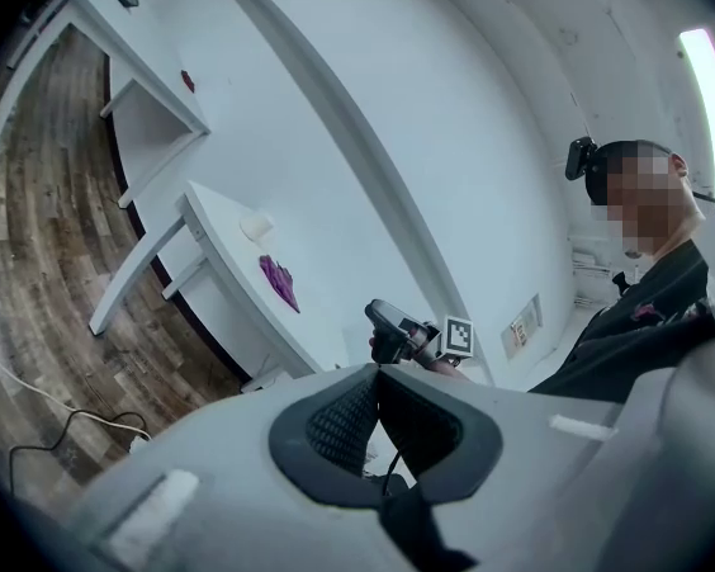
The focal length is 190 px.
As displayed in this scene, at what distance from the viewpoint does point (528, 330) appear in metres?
1.320

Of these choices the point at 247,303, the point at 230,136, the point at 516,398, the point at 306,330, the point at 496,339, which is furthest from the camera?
the point at 496,339

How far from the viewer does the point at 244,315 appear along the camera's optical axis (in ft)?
1.509

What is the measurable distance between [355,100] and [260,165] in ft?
1.943

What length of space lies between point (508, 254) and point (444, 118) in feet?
3.227

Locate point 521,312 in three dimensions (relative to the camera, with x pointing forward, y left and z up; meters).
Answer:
(1.243, -1.316, -0.241)

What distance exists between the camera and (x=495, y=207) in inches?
39.23

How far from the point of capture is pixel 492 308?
1.140 meters

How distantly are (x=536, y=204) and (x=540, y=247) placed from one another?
0.356 metres

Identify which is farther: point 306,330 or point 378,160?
point 378,160

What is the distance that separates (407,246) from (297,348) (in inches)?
32.90

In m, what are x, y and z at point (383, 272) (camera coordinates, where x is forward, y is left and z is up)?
(1.084, -0.148, 0.079)

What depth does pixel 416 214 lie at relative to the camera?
3.118 feet

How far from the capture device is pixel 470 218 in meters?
0.974

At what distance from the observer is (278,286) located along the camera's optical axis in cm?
56.9

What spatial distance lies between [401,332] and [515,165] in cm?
156.4

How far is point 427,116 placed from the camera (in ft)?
2.611

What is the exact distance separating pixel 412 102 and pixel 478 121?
502 mm

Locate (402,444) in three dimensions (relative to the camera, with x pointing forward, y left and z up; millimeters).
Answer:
(87, -23, -87)

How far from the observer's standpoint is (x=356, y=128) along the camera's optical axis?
0.864 meters

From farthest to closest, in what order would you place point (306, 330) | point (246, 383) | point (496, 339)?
1. point (496, 339)
2. point (246, 383)
3. point (306, 330)

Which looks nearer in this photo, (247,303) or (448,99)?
(247,303)

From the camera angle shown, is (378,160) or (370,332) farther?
(370,332)
